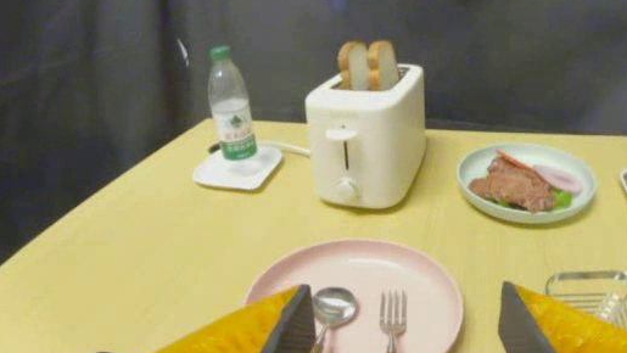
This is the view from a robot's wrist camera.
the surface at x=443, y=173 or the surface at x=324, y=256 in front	surface at x=324, y=256
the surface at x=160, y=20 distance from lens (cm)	87.3
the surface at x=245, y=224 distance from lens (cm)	54.2
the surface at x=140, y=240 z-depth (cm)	52.9
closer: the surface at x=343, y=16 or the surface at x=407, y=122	surface at x=407, y=122
